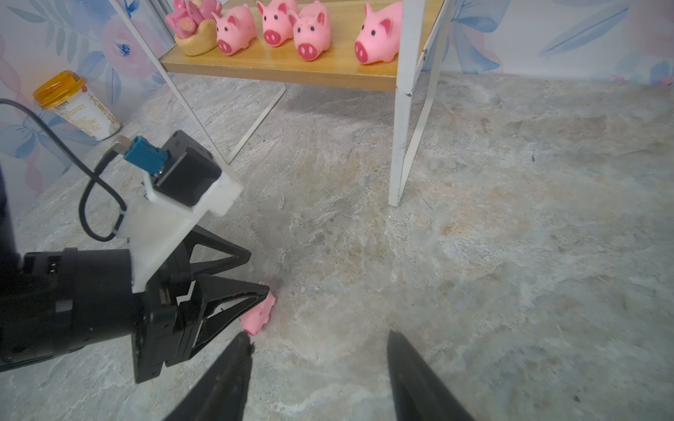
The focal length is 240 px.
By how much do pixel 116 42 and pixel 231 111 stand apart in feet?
1.194

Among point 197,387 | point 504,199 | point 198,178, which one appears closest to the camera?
point 197,387

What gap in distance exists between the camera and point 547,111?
1.072 ft

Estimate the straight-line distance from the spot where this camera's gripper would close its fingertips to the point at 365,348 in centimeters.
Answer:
15.7

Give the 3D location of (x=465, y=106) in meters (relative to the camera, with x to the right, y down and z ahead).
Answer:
(0.221, -0.151, 0.363)

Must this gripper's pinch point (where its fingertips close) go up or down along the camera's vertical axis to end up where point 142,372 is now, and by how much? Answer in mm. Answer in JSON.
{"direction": "down", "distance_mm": 48}

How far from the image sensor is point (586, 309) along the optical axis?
0.209 m

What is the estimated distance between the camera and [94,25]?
1.714ft

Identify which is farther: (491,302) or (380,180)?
(380,180)

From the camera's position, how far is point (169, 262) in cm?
16.7

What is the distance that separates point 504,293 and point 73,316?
0.331m

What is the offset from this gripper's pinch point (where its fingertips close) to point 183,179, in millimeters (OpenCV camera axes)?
(-81, -67, 43)

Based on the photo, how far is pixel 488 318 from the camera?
0.220 meters

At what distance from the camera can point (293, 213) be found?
32.5cm

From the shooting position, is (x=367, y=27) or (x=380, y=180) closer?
(x=367, y=27)

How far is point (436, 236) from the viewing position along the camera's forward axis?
0.882ft

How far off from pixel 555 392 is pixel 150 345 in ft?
0.983

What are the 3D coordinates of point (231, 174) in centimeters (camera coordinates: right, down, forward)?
(-6.1, -2.2, 15.7)

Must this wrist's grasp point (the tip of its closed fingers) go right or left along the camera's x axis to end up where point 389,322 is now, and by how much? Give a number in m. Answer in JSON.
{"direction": "right", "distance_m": 0.066}

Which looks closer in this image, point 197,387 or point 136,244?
point 197,387

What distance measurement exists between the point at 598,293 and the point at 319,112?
40.8cm

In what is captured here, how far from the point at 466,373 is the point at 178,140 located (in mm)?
277

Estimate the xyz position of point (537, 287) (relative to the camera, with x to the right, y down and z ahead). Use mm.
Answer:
(206, 69, 225)

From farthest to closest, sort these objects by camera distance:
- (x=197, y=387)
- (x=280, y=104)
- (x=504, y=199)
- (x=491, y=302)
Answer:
(x=280, y=104), (x=504, y=199), (x=491, y=302), (x=197, y=387)

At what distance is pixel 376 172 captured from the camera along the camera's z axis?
333 millimetres

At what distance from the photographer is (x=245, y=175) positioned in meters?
0.382

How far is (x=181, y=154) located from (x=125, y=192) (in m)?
0.400
